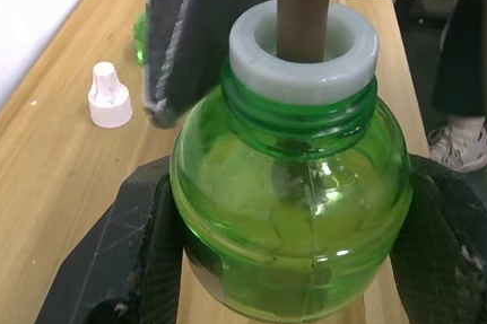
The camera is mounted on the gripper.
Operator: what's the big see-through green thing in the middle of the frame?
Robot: It's a rounded green plastic bottle.
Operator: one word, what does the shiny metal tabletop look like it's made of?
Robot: Wood
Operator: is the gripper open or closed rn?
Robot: It's closed around the green object, with a dark jaw on each side.
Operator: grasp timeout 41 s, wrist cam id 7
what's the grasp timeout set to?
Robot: The grasp timeout is set to 41 s.
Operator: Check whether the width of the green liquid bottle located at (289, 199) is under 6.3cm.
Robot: Yes
